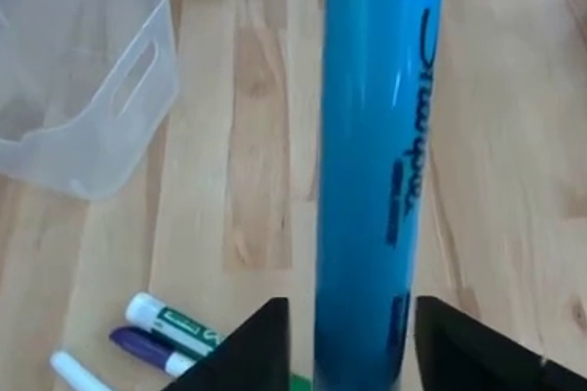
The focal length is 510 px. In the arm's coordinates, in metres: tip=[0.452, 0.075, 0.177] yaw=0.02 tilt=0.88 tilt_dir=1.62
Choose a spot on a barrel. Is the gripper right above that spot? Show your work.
Barrel: at (374, 194)
Spot straight below the gripper: (363, 323)
Gap right in the picture ≈ 0.000 m
Gap up in the picture ≈ 0.006 m
Picture right, in the arm's axes = (cos(yaw), sin(yaw)) = (cos(0.02), sin(0.02)) = (1.000, 0.020)
Picture up, in the arm's axes = (-sin(yaw), cos(yaw)) = (-0.020, 1.000)
Move = gap right · picture right + gap up · picture up = 0.000 · (1.000, 0.020) + 0.006 · (-0.020, 1.000) = (0.000, 0.006) m
Goal = tip + move = (0.452, 0.075) + (0.000, 0.006) = (0.452, 0.081) m
Length of the move = √(0.000² + 0.006²) = 0.006 m
Lined up (within 0.02 m)? 0.006 < 0.02, so yes
